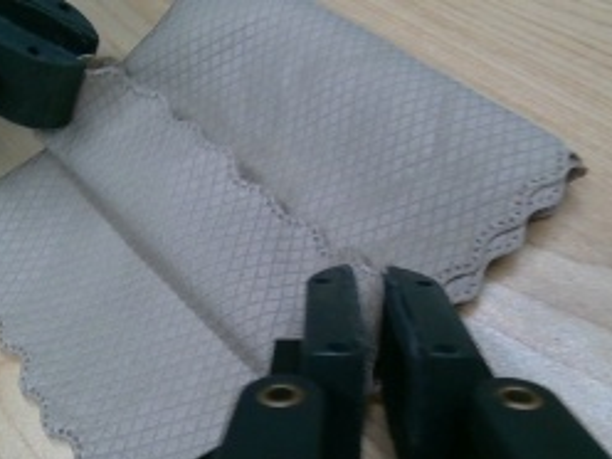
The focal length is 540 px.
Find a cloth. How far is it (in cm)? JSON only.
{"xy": [270, 154], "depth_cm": 14.0}
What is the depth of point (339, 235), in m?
0.121
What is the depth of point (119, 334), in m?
0.118
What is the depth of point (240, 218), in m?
0.123
